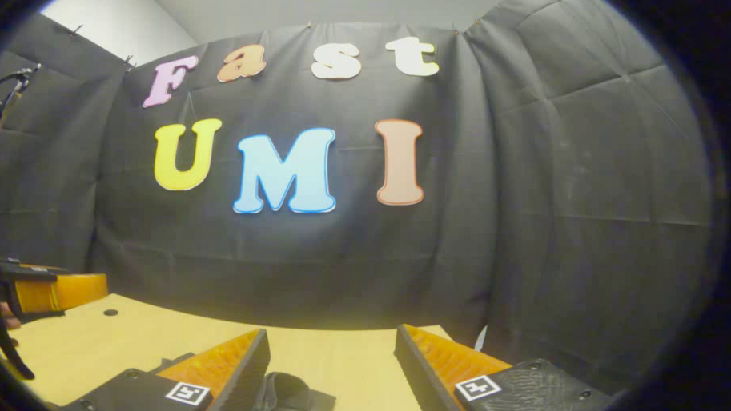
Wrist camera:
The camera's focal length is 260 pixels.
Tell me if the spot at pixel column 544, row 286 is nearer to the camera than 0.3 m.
no

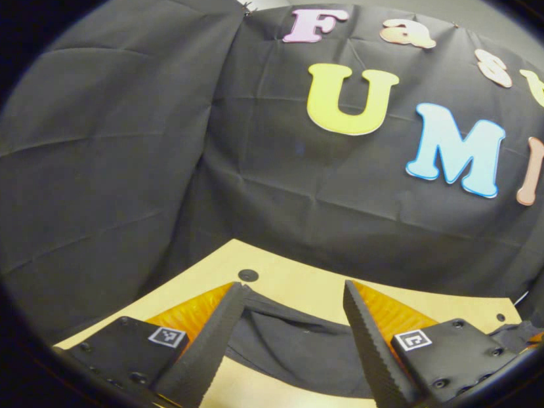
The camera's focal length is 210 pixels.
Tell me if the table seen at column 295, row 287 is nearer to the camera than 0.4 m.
no

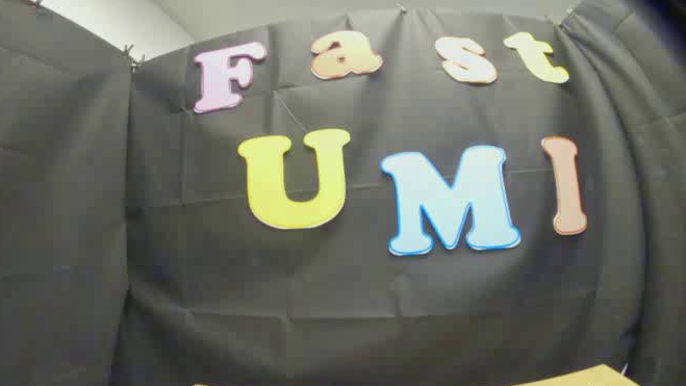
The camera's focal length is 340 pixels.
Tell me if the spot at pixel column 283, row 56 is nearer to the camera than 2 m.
yes

